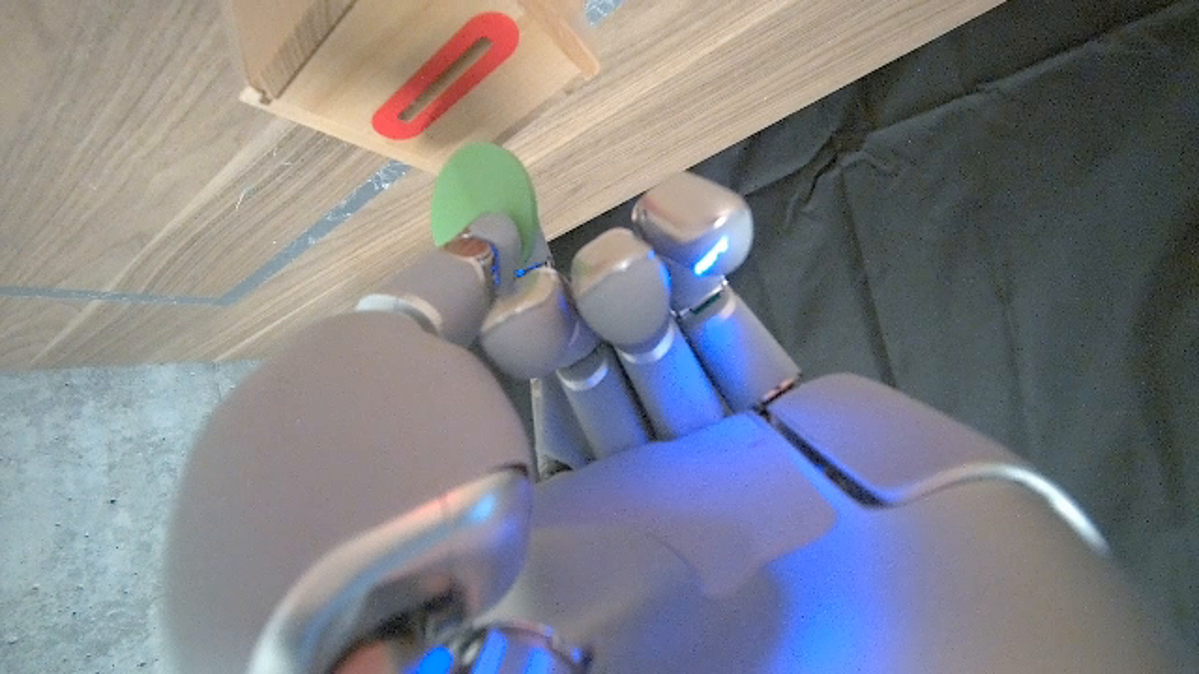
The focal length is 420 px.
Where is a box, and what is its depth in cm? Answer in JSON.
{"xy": [405, 68], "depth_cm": 13.7}
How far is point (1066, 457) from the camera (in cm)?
39.3
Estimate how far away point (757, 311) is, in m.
0.481
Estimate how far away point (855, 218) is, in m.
0.441
